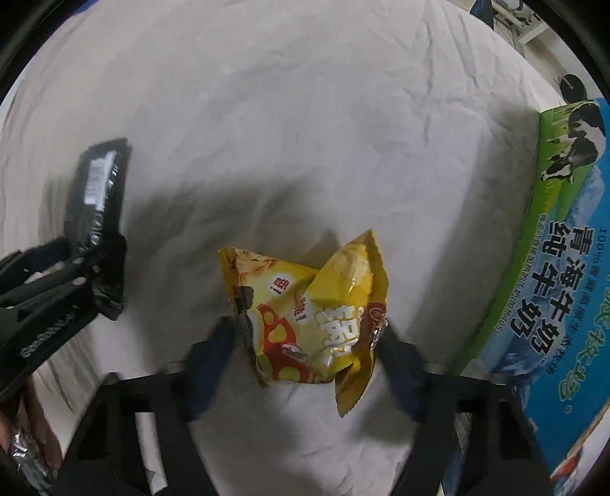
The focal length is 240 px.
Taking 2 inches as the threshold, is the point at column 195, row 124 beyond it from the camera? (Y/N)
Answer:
Y
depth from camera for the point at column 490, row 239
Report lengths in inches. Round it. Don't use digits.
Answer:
four inches
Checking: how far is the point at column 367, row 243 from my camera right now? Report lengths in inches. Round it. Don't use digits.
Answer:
three inches
